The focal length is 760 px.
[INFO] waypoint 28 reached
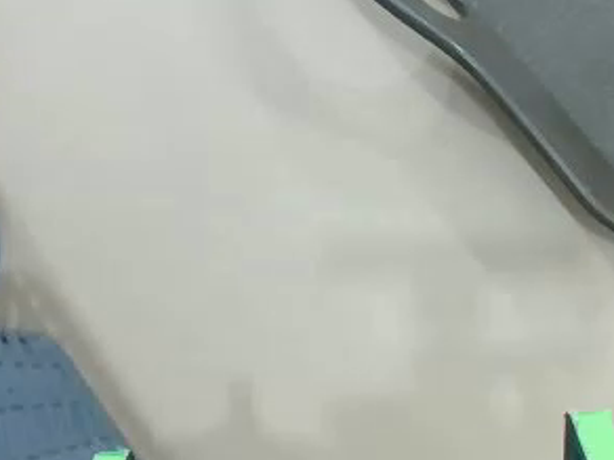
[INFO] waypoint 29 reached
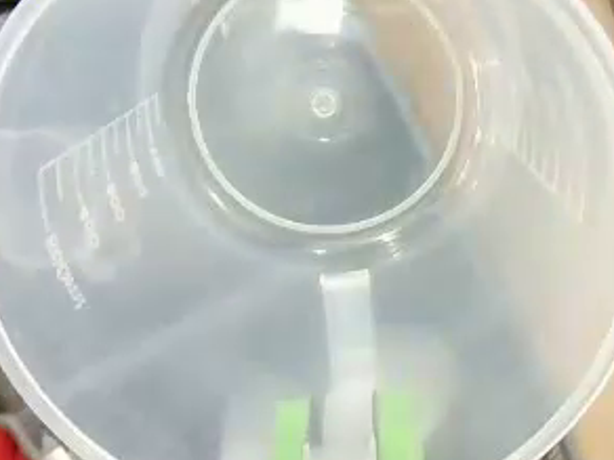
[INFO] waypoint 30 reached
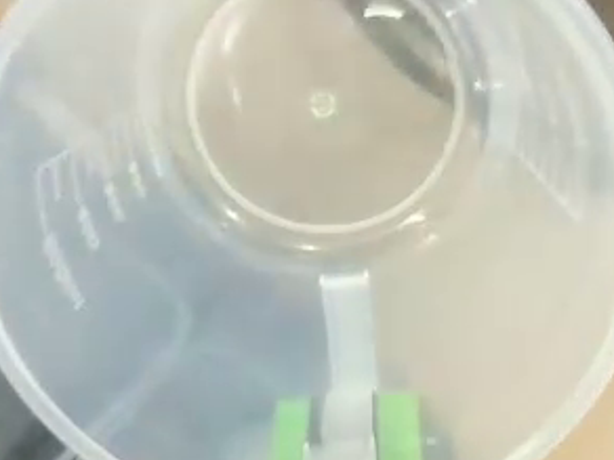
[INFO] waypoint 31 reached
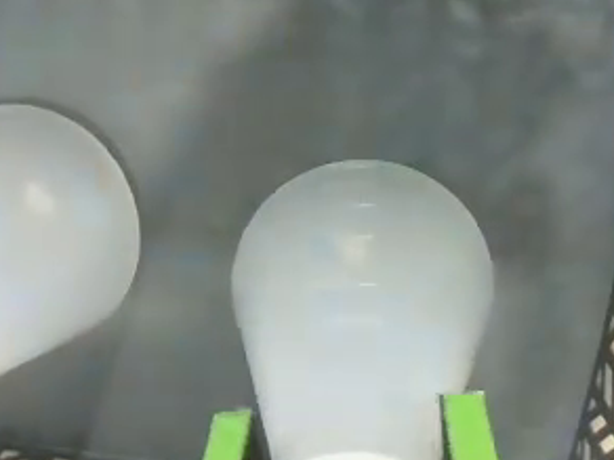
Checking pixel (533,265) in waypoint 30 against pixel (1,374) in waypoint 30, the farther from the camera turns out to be pixel (1,374) in waypoint 30.
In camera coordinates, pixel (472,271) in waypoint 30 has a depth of 147 mm.
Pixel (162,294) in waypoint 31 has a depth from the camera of 262 mm.
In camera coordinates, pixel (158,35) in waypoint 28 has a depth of 271 mm.
